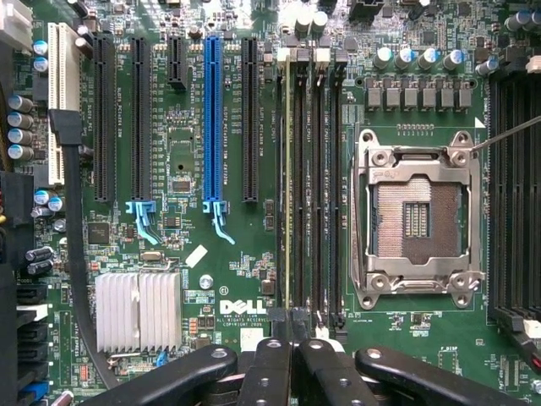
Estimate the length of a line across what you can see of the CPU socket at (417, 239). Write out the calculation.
True size ≈ 8.3 cm
Endpoints: (417, 147), (417, 293)
Size in pixels = 293 - 147 = 146 px
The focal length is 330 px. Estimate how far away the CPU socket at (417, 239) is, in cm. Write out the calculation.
Depth = focal length * true size / size in pixels = 330 * 8.3 / 146 = 18.8 cm
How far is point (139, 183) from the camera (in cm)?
18.3
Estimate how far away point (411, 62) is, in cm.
19.2
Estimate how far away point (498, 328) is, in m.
0.194
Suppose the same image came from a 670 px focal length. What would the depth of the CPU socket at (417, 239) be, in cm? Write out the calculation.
Depth = focal length * true size / size in pixels = 670 * 8.3 / 146 = 38.1 cm
